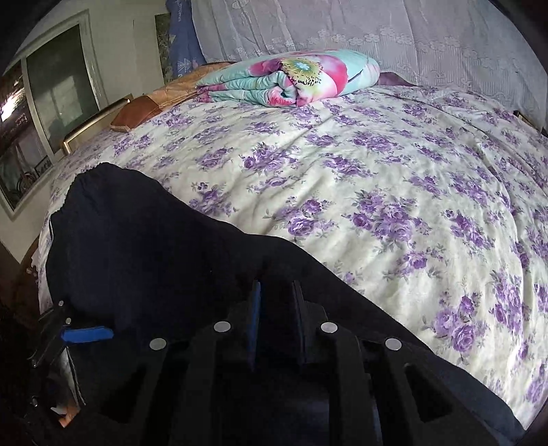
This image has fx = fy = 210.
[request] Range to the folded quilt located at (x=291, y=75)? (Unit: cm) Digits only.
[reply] 33.5
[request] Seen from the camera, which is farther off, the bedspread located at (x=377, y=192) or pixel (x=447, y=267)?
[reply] bedspread located at (x=377, y=192)
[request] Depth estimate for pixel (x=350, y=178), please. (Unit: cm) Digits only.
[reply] 21.7
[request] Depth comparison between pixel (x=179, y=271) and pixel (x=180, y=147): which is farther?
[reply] pixel (x=180, y=147)
